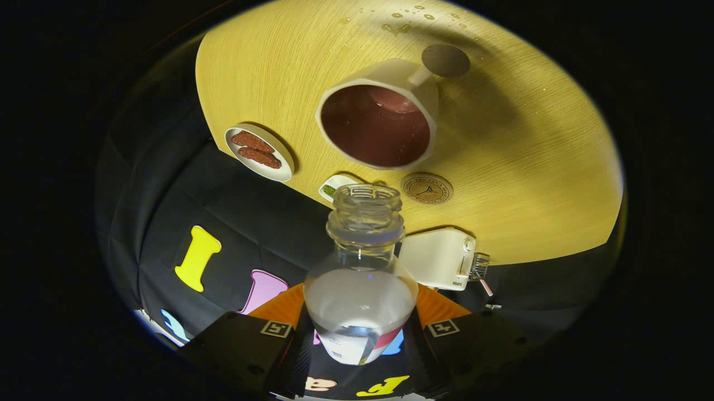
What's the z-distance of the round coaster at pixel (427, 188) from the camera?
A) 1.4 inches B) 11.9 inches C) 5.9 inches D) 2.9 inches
B)
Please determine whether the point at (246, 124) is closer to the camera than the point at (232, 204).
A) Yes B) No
A)
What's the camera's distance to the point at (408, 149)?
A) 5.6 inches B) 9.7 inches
A)
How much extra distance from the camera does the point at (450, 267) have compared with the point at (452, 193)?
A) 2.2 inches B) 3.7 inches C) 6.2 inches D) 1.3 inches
A)
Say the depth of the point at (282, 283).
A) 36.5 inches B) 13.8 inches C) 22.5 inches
C)
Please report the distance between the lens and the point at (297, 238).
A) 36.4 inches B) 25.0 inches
B)
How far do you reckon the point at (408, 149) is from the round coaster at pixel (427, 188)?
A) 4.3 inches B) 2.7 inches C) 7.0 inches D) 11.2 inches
C)
